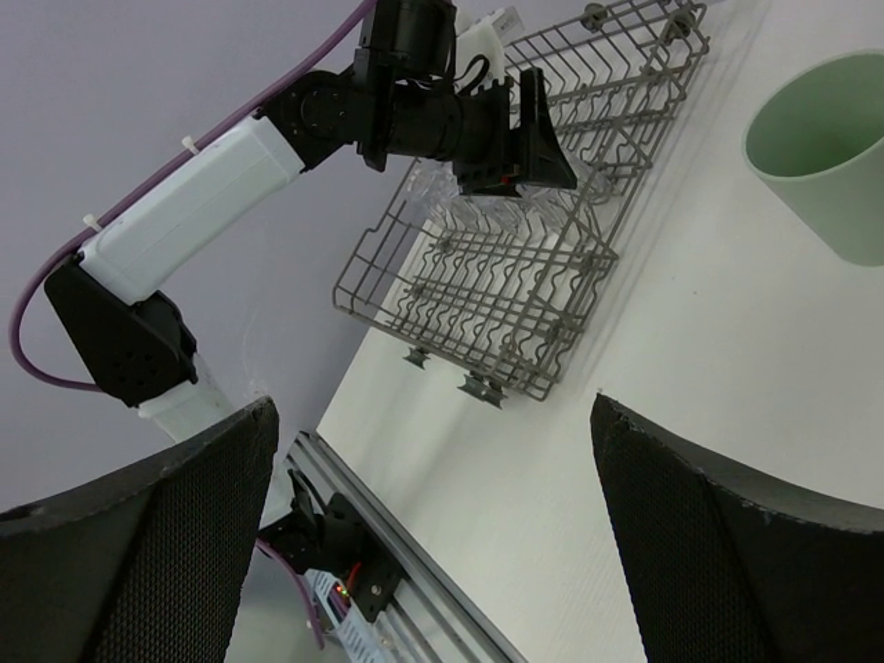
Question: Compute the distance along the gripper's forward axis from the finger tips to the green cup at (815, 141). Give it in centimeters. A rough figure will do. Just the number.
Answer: 25

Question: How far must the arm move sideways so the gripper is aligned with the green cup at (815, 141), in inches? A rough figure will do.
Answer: right: 10

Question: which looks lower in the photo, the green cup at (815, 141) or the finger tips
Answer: the finger tips

